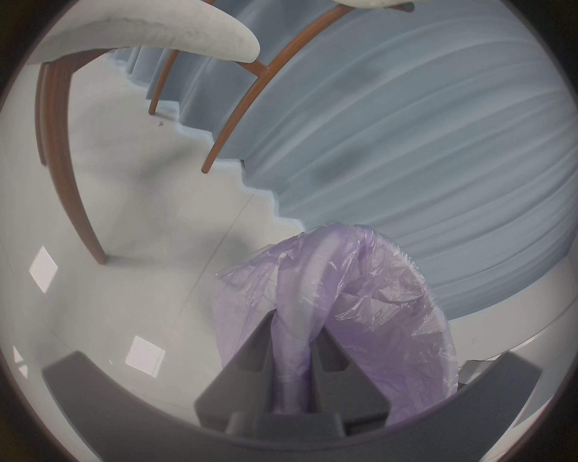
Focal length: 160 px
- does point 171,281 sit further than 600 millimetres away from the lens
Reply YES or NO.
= NO.
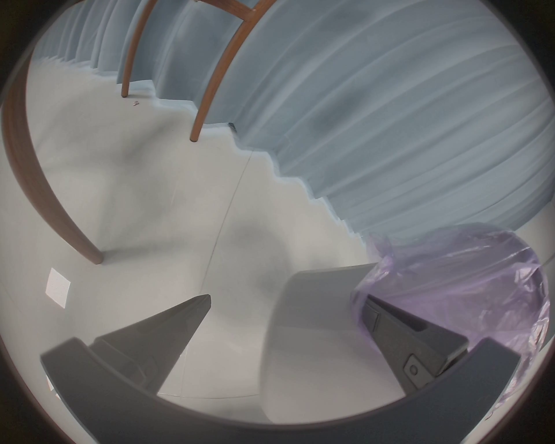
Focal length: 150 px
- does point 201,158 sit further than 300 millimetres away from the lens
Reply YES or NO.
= YES.
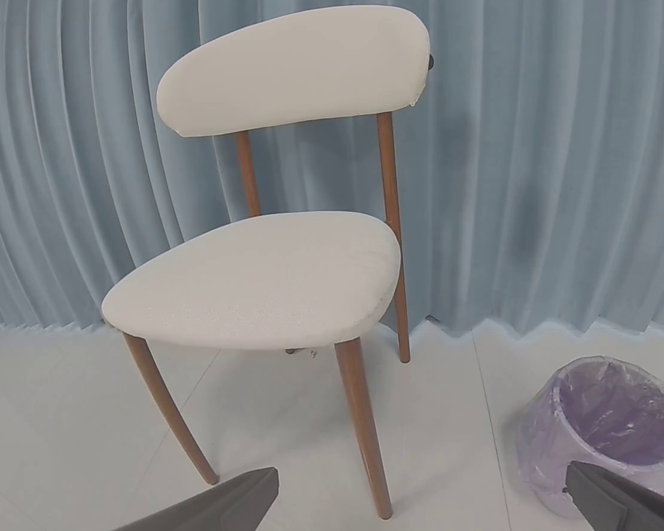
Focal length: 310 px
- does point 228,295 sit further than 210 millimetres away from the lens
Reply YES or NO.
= YES.
